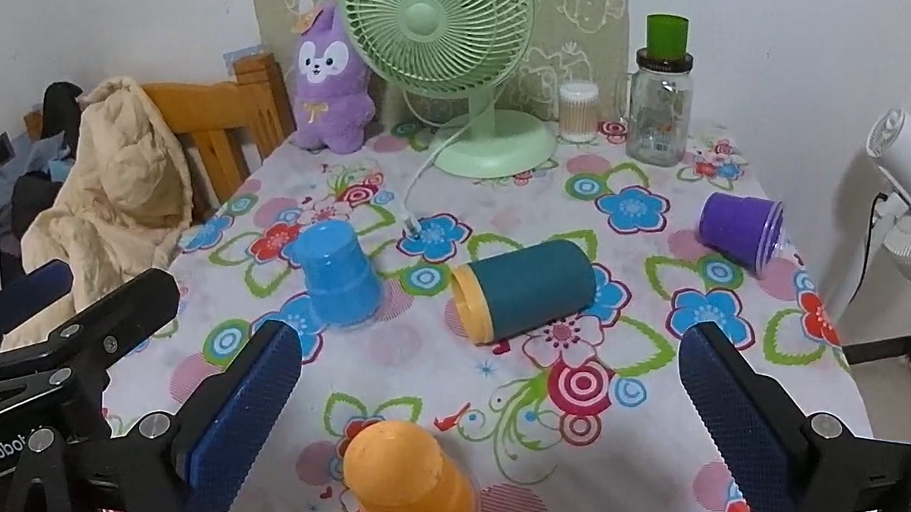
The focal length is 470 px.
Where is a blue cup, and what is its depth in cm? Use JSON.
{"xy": [343, 282], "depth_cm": 36.6}
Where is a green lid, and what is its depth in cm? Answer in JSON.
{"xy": [666, 29], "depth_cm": 49.8}
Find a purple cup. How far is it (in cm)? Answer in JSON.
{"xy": [742, 227], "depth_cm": 38.7}
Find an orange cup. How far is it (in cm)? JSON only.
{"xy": [415, 497], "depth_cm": 19.0}
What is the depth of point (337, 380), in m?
0.343
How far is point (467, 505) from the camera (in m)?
0.232
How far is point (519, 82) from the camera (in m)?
0.700
